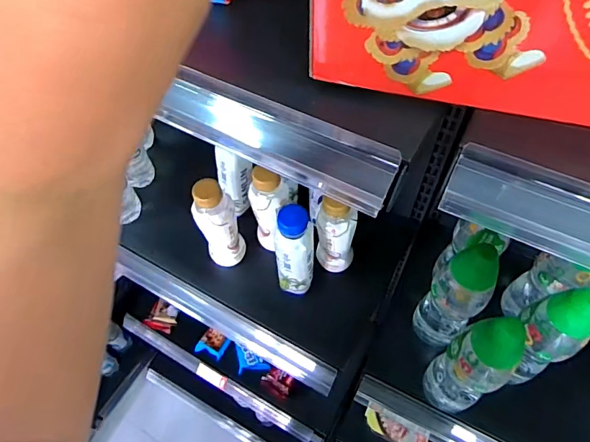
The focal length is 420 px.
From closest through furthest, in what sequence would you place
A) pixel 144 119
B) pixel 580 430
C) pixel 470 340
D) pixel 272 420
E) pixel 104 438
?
pixel 144 119 < pixel 470 340 < pixel 580 430 < pixel 272 420 < pixel 104 438

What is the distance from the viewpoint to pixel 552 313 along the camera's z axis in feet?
1.504

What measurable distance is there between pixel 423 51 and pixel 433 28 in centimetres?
1.8

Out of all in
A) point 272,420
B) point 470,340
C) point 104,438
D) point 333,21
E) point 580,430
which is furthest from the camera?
point 104,438

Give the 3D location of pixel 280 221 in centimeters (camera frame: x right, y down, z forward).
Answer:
(-1.8, 0.0, 54.2)

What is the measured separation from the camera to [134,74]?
171 millimetres

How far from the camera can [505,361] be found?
42.1 centimetres

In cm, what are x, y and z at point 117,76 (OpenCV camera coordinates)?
(-6.8, -5.6, 16.4)

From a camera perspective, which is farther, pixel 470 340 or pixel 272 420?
pixel 272 420

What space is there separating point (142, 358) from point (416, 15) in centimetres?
150.7

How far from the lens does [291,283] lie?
647mm

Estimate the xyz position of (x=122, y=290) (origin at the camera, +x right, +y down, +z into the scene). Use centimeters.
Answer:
(-51.8, 20.9, 128.2)

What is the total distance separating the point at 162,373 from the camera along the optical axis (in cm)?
151.5

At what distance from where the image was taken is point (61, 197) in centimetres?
17.9

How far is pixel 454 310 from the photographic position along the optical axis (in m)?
0.526

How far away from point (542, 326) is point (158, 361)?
134.5cm

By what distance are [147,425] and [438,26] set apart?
62.36 inches

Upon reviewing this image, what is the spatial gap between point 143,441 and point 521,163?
5.160 ft

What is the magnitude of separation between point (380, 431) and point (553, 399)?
0.436 meters

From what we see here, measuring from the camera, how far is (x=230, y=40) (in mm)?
436

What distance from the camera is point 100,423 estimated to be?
4.659 ft

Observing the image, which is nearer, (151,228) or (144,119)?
(144,119)
